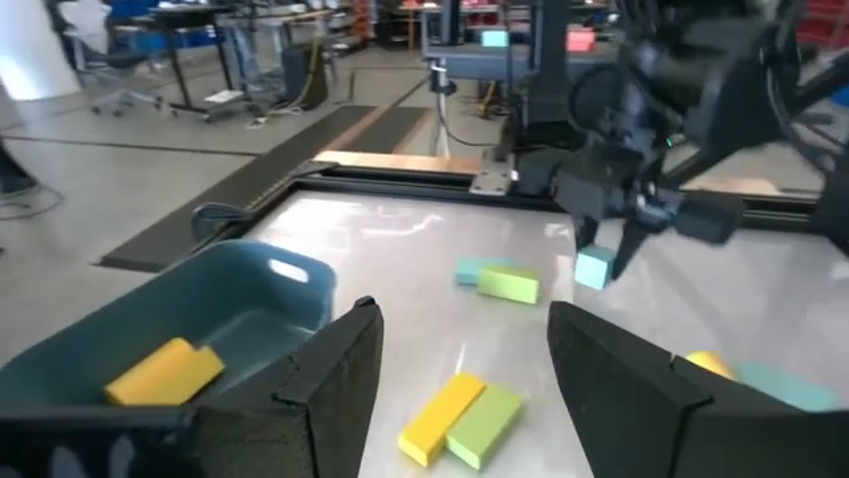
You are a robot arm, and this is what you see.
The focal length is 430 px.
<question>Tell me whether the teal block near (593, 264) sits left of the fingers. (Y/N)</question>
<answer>N</answer>
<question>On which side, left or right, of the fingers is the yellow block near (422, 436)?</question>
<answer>left</answer>
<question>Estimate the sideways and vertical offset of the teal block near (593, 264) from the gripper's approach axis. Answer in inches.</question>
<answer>right: 5.6 in / down: 3.9 in</answer>
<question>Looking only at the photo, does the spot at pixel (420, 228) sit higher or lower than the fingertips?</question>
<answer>higher</answer>
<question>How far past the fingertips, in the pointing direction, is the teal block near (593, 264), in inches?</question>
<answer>10.6 in</answer>
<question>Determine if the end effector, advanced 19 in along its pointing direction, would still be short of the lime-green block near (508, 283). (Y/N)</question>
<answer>N</answer>
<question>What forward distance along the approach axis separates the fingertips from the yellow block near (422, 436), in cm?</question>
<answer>14.0 cm</answer>
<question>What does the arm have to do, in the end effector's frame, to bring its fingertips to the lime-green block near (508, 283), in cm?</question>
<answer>right: 7.0 cm / down: 13.3 cm / forward: 30.1 cm</answer>
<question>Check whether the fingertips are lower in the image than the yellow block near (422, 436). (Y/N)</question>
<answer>N</answer>
